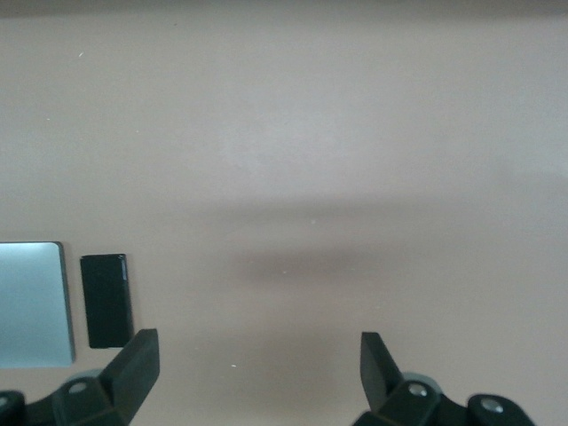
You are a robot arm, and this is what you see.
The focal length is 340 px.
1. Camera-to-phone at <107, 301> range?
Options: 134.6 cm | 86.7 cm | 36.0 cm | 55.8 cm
55.8 cm
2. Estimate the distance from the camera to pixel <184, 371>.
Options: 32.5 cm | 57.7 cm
57.7 cm
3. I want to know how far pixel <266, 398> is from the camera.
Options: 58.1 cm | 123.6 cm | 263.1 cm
58.1 cm
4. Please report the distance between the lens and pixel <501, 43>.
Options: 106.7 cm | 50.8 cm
50.8 cm
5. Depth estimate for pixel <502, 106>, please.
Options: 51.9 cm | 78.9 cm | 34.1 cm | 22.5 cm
51.9 cm
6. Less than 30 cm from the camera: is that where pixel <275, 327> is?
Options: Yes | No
No
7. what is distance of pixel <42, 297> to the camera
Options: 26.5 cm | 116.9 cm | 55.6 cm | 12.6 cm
55.6 cm
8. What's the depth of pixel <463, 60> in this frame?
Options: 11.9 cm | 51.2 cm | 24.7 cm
51.2 cm
